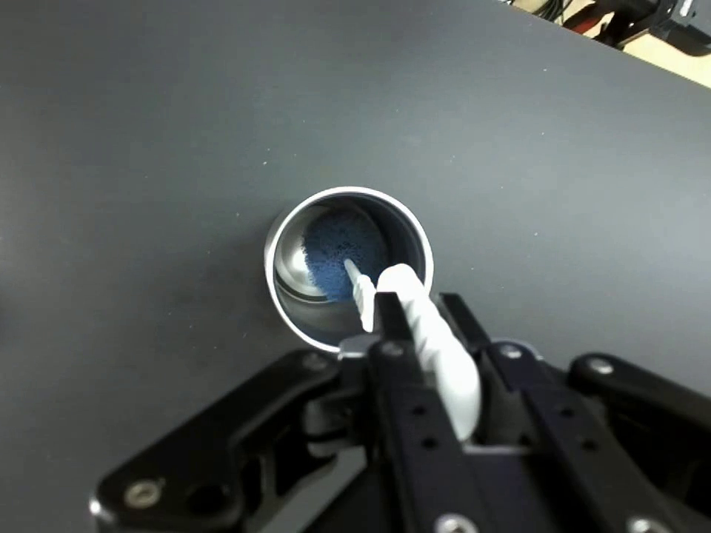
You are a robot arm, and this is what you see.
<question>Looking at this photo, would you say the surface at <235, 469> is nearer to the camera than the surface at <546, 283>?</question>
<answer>yes</answer>
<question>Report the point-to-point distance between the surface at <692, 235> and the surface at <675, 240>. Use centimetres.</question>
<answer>1.7 centimetres</answer>
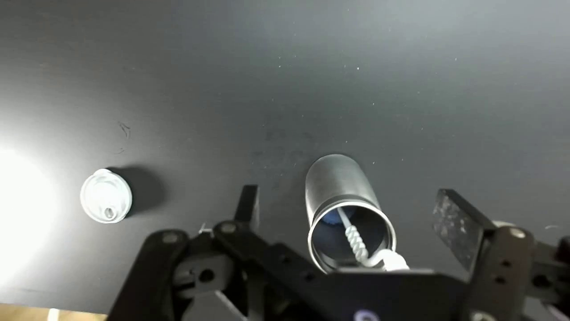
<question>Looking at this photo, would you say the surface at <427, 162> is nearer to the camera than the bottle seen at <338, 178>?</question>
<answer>no</answer>
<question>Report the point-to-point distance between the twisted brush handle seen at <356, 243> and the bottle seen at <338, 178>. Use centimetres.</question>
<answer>8.4 centimetres</answer>
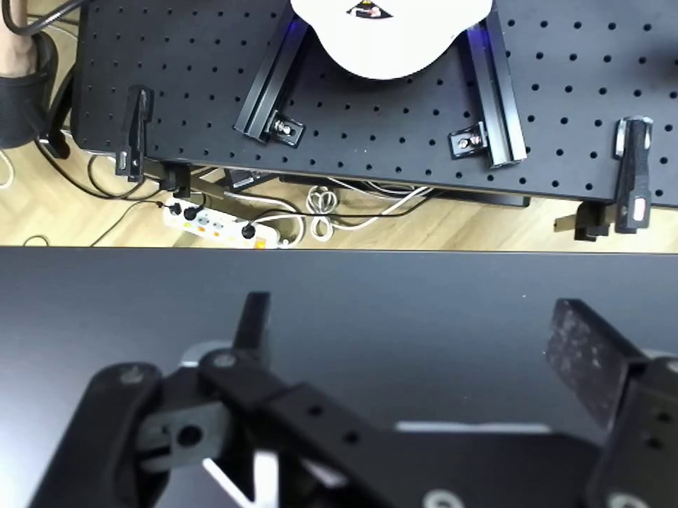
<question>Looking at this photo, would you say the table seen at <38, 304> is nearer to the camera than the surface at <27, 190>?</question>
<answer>yes</answer>
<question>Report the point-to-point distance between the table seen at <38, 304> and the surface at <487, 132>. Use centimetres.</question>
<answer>54.8 centimetres</answer>
